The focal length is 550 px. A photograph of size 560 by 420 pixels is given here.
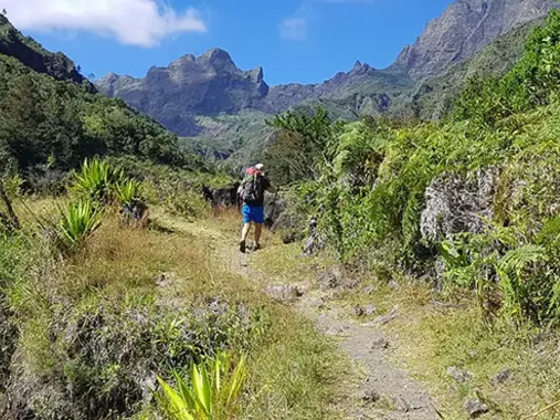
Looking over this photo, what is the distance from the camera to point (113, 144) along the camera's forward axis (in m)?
34.6

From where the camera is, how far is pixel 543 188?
443 centimetres

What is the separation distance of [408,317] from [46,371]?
420 cm

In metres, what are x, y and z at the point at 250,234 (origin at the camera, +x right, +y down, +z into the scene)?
(-0.64, 0.53, 11.69)

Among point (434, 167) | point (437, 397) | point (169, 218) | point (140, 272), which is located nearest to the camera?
point (437, 397)

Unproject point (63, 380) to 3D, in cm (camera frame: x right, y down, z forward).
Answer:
(-250, 197, 623)

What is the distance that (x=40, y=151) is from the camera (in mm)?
23456

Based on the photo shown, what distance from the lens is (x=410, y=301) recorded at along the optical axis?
604cm

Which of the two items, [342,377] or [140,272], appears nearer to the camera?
[342,377]

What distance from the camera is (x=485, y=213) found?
5192mm

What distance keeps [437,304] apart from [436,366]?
1.12 metres

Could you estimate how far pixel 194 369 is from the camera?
4.40 metres

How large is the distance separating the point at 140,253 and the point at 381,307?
12.3ft

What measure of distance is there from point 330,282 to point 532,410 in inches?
159

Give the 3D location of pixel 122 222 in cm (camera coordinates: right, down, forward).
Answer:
(-307, 25, 1051)

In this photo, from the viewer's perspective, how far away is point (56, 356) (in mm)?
6375

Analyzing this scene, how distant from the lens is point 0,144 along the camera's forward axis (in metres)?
20.5

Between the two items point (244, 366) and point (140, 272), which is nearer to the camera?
point (244, 366)

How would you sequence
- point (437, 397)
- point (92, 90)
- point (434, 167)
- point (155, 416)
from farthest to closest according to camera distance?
point (92, 90) > point (434, 167) > point (155, 416) > point (437, 397)

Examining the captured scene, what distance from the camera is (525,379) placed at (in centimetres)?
381

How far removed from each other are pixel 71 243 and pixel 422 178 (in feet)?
16.5

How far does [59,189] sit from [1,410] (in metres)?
10.3

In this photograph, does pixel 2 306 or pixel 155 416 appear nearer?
pixel 155 416
